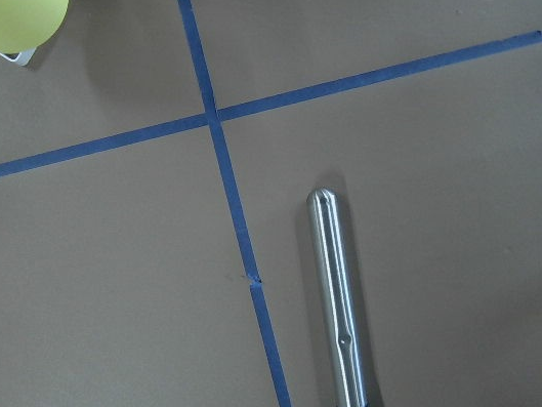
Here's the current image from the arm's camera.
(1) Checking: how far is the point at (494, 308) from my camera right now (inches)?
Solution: Looks like 15.3 in.
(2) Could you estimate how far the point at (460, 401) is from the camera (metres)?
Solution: That's 0.393 m.
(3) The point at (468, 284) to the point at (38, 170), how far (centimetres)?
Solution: Around 35.9 cm.
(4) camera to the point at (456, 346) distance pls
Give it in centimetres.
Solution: 39.1 cm.
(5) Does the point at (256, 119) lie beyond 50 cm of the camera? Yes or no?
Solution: No.
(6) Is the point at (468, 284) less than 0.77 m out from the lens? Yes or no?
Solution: Yes.
